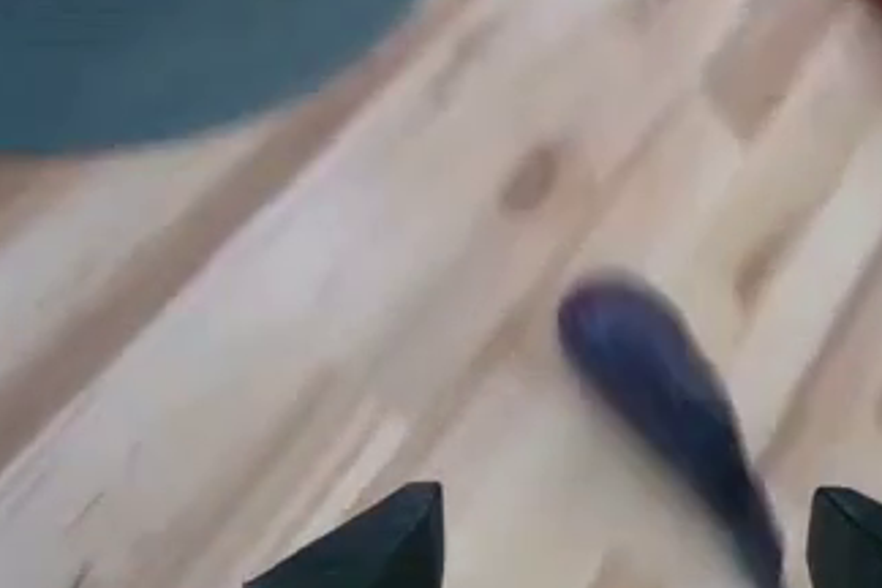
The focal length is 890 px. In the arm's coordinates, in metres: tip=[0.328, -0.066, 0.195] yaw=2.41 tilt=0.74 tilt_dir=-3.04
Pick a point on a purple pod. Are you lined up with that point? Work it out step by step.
Purple pod: at (668, 423)
Where the gripper would land if it went straight down: (262, 529)
Offset right in the picture ≈ 0.137 m
Offset up in the picture ≈ 0.039 m
Picture right, in the arm's axes = (cos(yaw), sin(yaw)) = (cos(2.41), sin(2.41)) = (-0.744, 0.668)
Picture up, in the arm's axes = (-sin(yaw), cos(yaw)) = (-0.668, -0.744)
Move = offset right × picture right + offset up × picture up = 0.137 × (-0.744, 0.668) + 0.039 × (-0.668, -0.744) = (-0.128, 0.063) m
Goal = tip + move = (0.328, -0.066) + (-0.128, 0.063) = (0.200, -0.003) m
Length of the move = √((-0.128)² + 0.063²) = 0.143 m
Lined up (within 0.02 m)? 0.143 ≥ 0.02, so no
